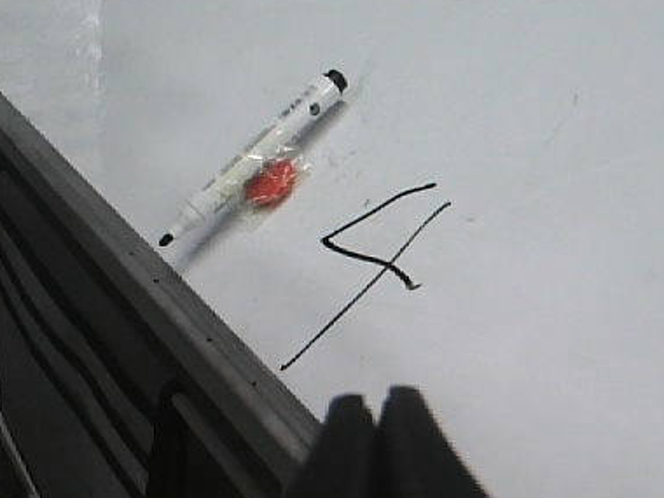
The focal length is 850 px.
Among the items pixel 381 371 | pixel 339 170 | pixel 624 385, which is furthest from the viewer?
pixel 339 170

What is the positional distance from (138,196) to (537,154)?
9.91 inches

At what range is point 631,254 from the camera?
32.9 centimetres

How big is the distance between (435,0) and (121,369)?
32.9 cm

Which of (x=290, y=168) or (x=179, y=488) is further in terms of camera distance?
(x=179, y=488)

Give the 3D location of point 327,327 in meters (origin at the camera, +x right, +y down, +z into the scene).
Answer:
(-0.002, 0.036, 0.390)

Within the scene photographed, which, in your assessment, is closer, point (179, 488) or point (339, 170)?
point (339, 170)

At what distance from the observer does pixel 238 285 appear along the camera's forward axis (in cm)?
43.3

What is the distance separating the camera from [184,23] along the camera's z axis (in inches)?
24.08

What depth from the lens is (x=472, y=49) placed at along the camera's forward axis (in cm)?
44.1

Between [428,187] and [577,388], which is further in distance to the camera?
[428,187]

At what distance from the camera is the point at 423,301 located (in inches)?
14.52

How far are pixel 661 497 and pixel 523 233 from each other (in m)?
0.12

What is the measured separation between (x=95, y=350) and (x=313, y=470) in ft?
1.91

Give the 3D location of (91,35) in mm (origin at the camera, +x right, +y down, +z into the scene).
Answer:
(-186, -166, 674)

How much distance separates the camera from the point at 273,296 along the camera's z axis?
41.7 centimetres

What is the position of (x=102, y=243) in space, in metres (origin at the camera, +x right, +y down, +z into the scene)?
(-0.134, -0.003, 0.510)

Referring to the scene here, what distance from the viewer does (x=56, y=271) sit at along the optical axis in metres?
0.70

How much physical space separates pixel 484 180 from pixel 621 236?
0.07m

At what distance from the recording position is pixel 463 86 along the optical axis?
42.9cm

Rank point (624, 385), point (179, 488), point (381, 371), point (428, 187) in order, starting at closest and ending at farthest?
point (624, 385) < point (381, 371) < point (428, 187) < point (179, 488)

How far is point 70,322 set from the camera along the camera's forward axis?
0.69 meters

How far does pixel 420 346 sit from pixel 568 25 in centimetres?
18.0
